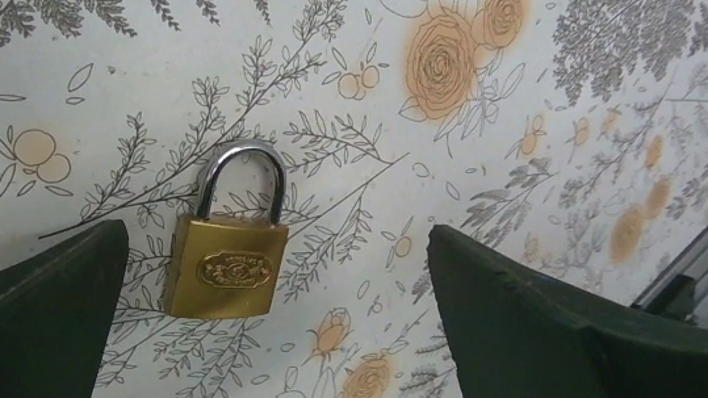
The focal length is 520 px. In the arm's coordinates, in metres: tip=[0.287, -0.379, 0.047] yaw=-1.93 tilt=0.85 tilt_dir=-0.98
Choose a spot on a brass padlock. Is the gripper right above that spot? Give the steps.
Brass padlock: at (225, 256)
Going straight down, the gripper lands at: (246, 220)
Error right in the image ≈ -0.008 m
Error up in the image ≈ -0.009 m
Image right, in the arm's axes = (cos(yaw), sin(yaw)) = (cos(-1.93), sin(-1.93)) = (-0.352, -0.936)
Image up, in the arm's axes = (-sin(yaw), cos(yaw)) = (0.936, -0.352)
Move = error right · image right + error up · image up = -0.008 · (-0.352, -0.936) + (-0.009) · (0.936, -0.352) = (-0.006, 0.011) m
Goal = tip + move = (0.287, -0.379) + (-0.006, 0.011) = (0.281, -0.368) m
Length of the move = √((-0.006)² + 0.011²) = 0.013 m
Lined up (within 0.02 m)? 0.013 < 0.02, so yes
